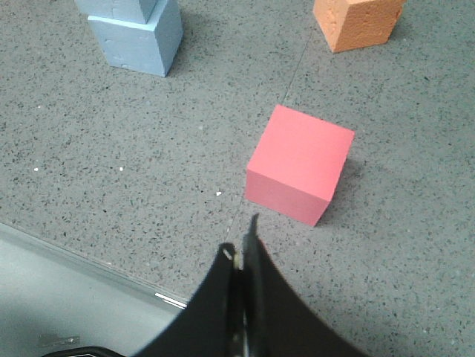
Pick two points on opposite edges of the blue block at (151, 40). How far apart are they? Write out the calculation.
True size ≈ 7.8 cm
Edges: (103, 51), (182, 33)
Size in the image = √((182 − 103)² + (51 − 33)²) = 81 px
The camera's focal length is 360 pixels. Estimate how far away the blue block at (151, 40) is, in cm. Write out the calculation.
Depth = focal length × true size / size in the image = 360 × 7.8 / 81 = 34.7 cm
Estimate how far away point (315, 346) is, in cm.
6.3
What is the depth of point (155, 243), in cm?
29.2
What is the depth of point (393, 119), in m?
0.344
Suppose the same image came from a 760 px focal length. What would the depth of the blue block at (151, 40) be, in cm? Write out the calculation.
Depth = focal length × true size / size in the image = 760 × 7.8 / 81 = 73.2 cm
